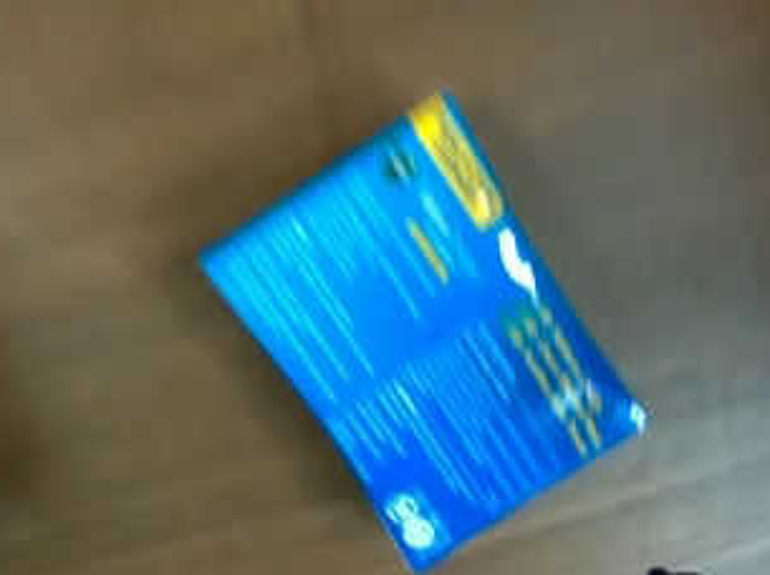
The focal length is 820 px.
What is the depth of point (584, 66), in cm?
25.2
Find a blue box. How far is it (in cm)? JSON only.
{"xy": [387, 283], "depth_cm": 22.6}
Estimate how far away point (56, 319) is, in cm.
25.5
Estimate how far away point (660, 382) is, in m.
0.267
